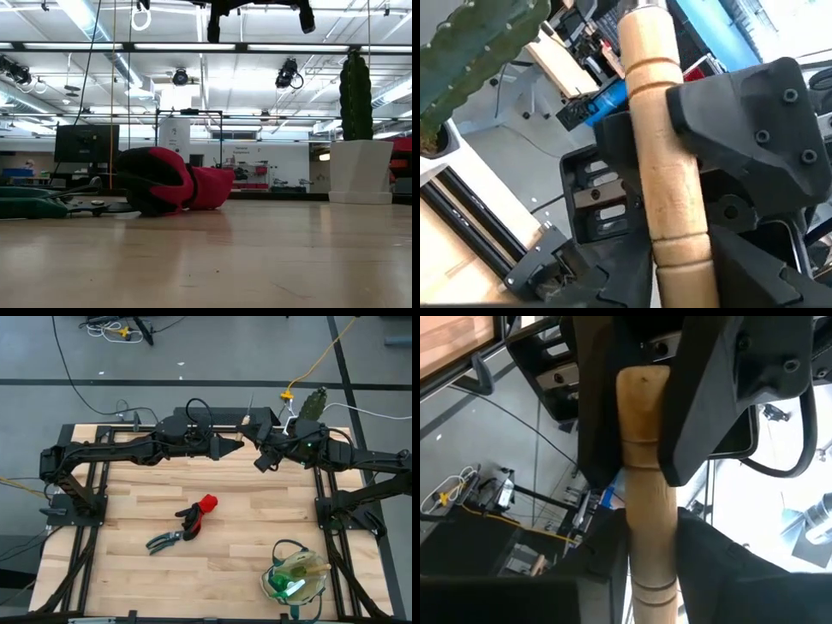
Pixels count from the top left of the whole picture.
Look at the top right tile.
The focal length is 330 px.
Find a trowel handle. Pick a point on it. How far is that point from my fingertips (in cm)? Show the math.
Where the fingertips would meet: pixel (682, 242), depth: about 11.0 cm
Trowel handle: pixel (665, 182), depth: about 9.1 cm
Forward = object depth - fingertip depth = 9.1 - 11.0 = -1.9 cm
Right of the fingertips: about -0.7 cm
Down from the fingertips: about -2.0 cm
Straight-line distance = sqrt(forward^2 + right^2 + down^2) = sqrt((-1.9)^2 + (-0.7)^2 + (-2.0)^2) = 2.8 cm
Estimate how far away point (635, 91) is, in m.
0.09
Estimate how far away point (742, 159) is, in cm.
10.4
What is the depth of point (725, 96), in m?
0.10
